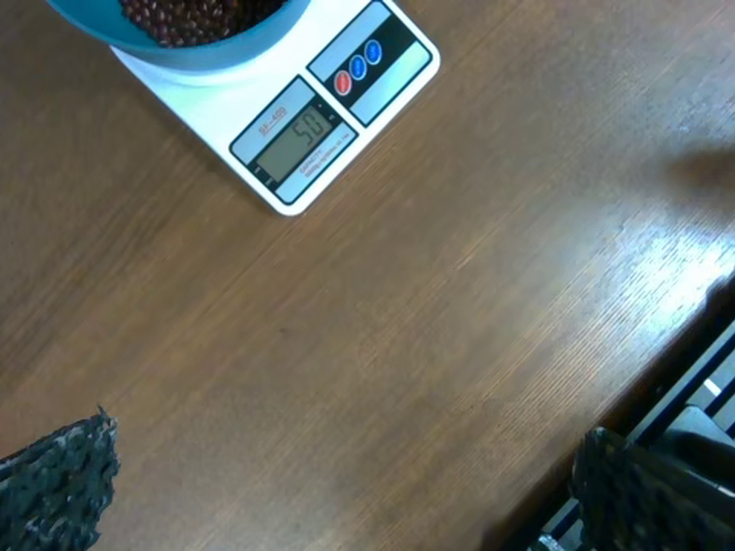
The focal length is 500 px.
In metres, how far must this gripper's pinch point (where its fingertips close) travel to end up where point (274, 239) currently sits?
0.261

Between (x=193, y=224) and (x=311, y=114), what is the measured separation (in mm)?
110

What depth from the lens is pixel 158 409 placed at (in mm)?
335

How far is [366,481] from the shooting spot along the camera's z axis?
0.342m

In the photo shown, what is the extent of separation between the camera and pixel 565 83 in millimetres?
355

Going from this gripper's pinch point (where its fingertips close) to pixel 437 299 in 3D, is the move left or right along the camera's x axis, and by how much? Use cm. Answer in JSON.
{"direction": "right", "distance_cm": 5.1}

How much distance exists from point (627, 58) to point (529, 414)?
10.31 inches

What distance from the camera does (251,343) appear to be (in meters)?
0.339

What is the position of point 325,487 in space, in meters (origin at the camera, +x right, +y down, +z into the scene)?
(-0.029, 0.146, 0.340)

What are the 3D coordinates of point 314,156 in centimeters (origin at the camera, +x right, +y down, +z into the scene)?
(-3.5, -7.8, 32.8)

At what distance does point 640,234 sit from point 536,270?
0.260 ft

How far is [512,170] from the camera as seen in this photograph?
0.351 m

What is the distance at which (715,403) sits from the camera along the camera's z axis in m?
0.338

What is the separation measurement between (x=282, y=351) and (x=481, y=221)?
165 millimetres

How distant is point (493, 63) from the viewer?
35.2 cm

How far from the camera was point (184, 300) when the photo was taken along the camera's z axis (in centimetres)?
33.8

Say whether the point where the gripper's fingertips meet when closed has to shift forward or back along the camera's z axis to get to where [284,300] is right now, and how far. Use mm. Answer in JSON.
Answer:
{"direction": "forward", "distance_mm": 246}

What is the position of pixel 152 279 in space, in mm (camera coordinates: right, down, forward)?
(-148, 3, 337)

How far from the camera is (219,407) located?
1.106 ft

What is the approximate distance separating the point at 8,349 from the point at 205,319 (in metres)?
0.137

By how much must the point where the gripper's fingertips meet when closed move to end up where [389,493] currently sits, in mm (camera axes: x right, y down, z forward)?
(18, 117, 247)

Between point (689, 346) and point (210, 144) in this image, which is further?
point (689, 346)

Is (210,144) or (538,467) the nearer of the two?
(210,144)

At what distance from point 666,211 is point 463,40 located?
18.9cm
